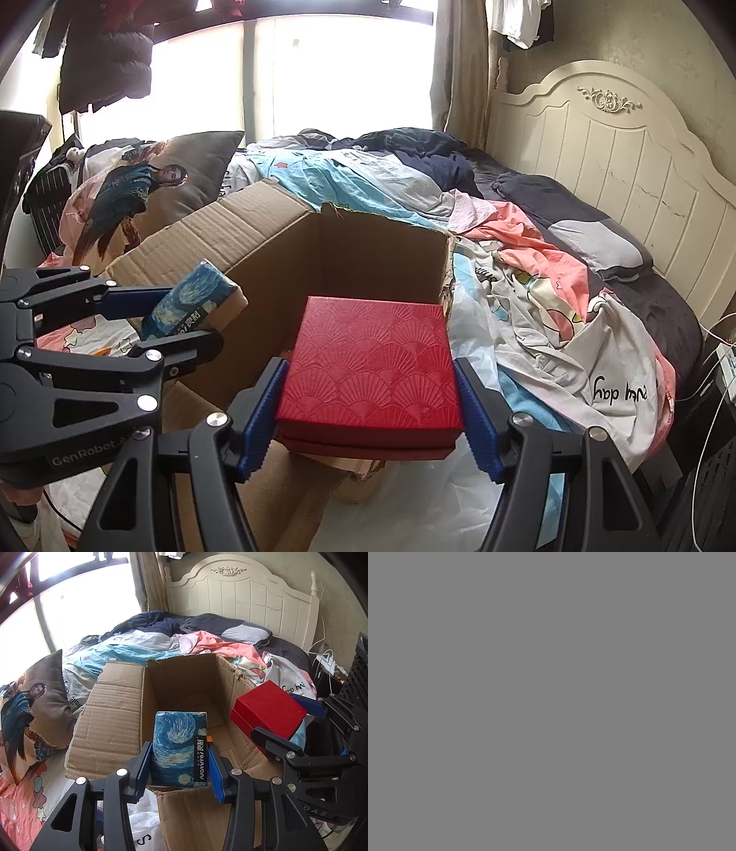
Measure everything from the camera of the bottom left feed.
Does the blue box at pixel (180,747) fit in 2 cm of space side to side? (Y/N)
N

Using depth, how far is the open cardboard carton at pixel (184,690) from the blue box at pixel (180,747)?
25.5 cm

